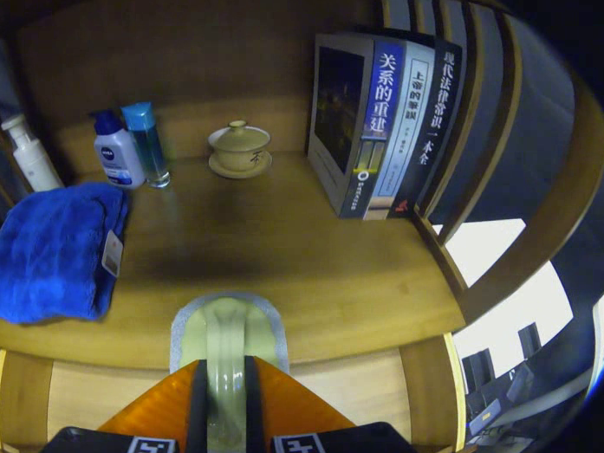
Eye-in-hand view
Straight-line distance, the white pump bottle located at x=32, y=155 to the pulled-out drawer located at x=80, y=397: 39.9 centimeters.
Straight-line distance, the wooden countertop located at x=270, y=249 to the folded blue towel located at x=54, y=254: 23.3 centimeters.
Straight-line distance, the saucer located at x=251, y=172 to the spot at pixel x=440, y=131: 26.1 centimeters.
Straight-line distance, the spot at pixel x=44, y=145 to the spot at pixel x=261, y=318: 50.0 centimeters.
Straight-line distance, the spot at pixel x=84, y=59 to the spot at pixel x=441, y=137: 48.3 centimeters.
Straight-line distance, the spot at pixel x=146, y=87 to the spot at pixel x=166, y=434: 45.2 centimeters.
